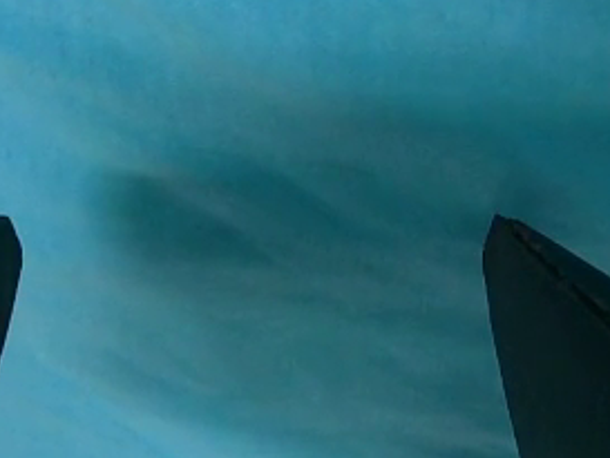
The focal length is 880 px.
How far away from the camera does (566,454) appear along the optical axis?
0.11m

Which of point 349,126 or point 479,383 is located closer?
point 349,126

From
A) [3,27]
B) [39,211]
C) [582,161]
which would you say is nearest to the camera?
[582,161]

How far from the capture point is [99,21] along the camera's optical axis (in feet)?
0.54

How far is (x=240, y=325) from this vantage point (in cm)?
19.2

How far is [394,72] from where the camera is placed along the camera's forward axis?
0.15 meters

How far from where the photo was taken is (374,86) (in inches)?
6.08

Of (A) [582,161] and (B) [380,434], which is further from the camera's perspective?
(B) [380,434]

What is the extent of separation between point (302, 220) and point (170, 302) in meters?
0.04

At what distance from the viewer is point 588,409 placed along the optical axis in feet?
0.34

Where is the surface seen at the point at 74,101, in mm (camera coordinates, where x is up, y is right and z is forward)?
(26, -47, 175)

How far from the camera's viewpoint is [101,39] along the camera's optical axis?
0.17 metres

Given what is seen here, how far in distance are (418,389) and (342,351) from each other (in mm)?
17

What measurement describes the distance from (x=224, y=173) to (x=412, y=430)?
69 millimetres

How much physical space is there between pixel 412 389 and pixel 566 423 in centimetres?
7.5

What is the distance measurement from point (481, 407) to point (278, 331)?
0.04 meters

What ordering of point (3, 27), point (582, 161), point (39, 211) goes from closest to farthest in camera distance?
point (582, 161) → point (3, 27) → point (39, 211)

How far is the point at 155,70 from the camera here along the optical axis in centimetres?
16.6

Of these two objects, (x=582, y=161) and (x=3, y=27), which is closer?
(x=582, y=161)

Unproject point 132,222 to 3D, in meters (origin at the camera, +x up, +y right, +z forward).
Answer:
(0.002, -0.037, 0.186)

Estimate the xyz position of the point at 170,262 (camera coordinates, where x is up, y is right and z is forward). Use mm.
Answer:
(-7, -29, 188)

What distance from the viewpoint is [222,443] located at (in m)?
0.21
